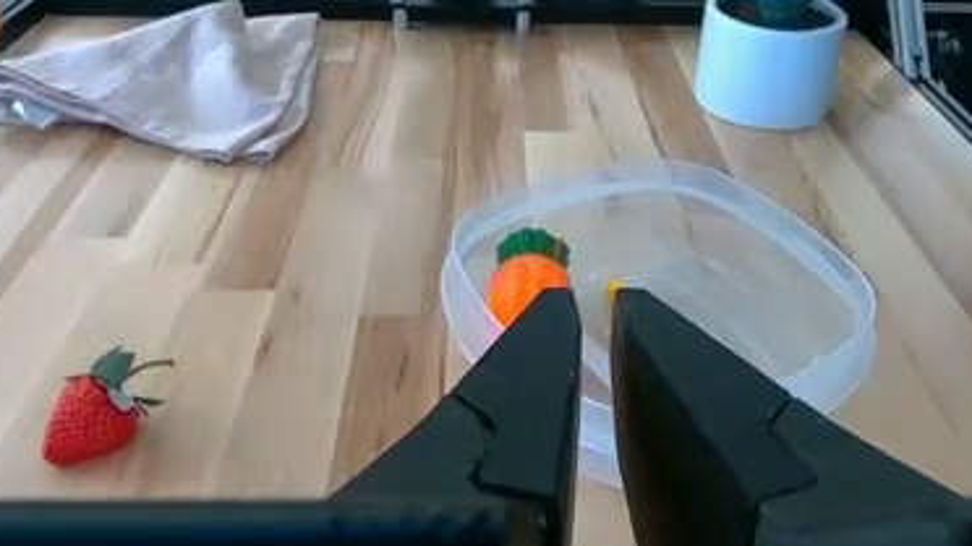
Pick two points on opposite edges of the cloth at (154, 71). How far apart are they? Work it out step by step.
Actual size ≈ 19.2 cm
Opposite edges: (35, 55), (311, 94)
Size in the image = √((311 - 35)² + (94 - 55)²) = 279 px
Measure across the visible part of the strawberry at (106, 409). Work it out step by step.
Actual size ≈ 3.3 cm
Opposite edges: (68, 380), (136, 432)
Size in the image = √((136 - 68)² + (432 - 380)²) = 86 px
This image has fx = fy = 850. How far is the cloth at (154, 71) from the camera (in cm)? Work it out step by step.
Distance from the camera = focal length × actual size / size in the image = 850 × 19.2 / 279 = 58.5 cm
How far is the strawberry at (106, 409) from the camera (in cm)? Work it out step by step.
Distance from the camera = focal length × actual size / size in the image = 850 × 3.3 / 86 = 32.6 cm
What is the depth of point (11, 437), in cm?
33.7
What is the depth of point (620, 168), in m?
0.531
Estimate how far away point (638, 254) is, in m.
0.448
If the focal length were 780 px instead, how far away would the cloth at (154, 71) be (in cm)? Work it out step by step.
Distance from the camera = focal length × actual size / size in the image = 780 × 19.2 / 279 = 53.7 cm
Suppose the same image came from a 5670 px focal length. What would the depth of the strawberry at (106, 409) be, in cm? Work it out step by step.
Distance from the camera = focal length × actual size / size in the image = 5670 × 3.3 / 86 = 217.6 cm
